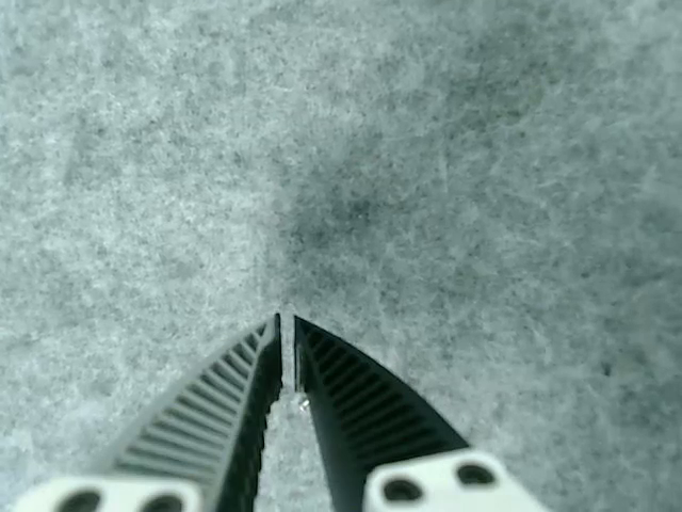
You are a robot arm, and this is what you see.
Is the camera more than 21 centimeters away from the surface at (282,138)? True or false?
False
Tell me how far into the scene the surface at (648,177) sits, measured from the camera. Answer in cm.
12.1 centimeters
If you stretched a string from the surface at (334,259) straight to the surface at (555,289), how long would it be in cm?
6.0 centimeters
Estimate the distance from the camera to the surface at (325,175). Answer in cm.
12.6 centimeters
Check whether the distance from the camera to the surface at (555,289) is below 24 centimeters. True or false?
True
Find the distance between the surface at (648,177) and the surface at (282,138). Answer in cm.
9.3 centimeters
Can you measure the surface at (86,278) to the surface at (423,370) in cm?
9.9 centimeters
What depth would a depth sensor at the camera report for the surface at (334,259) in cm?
13.2 centimeters
